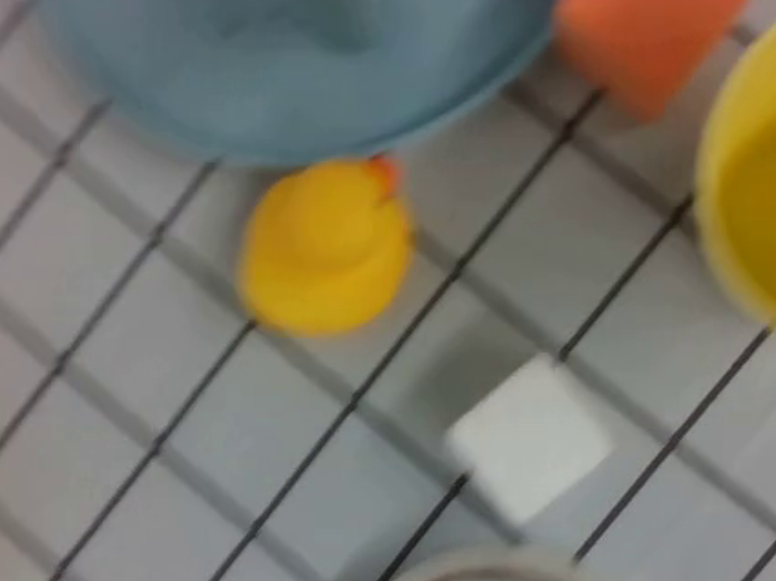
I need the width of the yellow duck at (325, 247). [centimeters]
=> Probably around 5 cm.
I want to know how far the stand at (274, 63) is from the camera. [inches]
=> I'd say 13 in.
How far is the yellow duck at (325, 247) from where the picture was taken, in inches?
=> About 12 in from the camera.
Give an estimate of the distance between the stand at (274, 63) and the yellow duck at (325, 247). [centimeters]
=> approx 7 cm
